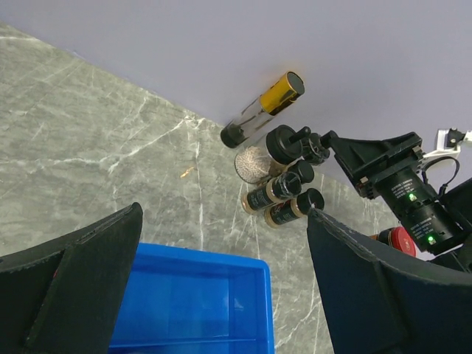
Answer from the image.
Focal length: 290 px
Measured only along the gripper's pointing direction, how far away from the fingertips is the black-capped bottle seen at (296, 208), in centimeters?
18.0 centimeters or so.
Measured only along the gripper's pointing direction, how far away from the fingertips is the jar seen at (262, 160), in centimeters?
25.3 centimeters or so.
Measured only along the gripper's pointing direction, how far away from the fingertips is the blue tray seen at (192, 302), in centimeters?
3.4 centimeters or so.
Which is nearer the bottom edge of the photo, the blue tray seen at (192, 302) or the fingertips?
The blue tray seen at (192, 302) is nearer the bottom of the photo than the fingertips.
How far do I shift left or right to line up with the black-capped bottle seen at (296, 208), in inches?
4.0 inches to the right.
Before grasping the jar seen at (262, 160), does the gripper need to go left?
No.
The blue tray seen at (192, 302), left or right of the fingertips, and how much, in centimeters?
Looks like 5.0 centimeters to the left.
